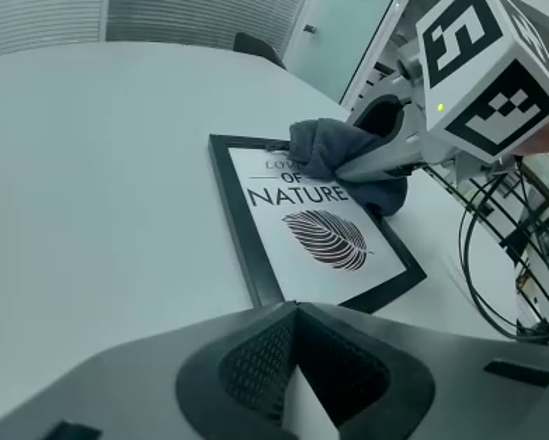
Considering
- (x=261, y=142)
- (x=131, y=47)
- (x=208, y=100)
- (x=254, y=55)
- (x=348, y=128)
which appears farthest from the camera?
(x=254, y=55)

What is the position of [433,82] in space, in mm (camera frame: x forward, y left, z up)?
(80, -82, 71)

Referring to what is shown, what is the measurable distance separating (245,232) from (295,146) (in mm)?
93

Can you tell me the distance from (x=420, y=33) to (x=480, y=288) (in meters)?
0.293

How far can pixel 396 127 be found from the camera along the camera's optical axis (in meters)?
0.146

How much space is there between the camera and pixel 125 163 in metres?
0.152

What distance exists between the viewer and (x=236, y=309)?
0.112 meters

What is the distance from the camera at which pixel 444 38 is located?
67 mm

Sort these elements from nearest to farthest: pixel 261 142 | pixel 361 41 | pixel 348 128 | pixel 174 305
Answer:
pixel 174 305 < pixel 348 128 < pixel 261 142 < pixel 361 41

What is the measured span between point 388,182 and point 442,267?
121 millimetres

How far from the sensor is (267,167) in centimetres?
20.1

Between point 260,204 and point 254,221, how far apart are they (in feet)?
0.061

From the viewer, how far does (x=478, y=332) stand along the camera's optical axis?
14.9cm

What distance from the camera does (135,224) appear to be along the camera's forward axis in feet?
0.409

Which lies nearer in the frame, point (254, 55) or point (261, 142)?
point (261, 142)

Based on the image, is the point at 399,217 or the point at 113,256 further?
the point at 399,217

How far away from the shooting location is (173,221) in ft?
0.444

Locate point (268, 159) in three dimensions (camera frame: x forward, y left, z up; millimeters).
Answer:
(210, 6, 61)

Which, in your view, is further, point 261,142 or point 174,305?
point 261,142

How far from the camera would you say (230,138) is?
0.206 m

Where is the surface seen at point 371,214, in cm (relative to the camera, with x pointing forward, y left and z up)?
(20.6, -10.0, 0.5)

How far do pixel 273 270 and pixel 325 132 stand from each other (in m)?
0.128

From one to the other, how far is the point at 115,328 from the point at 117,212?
7.2 cm
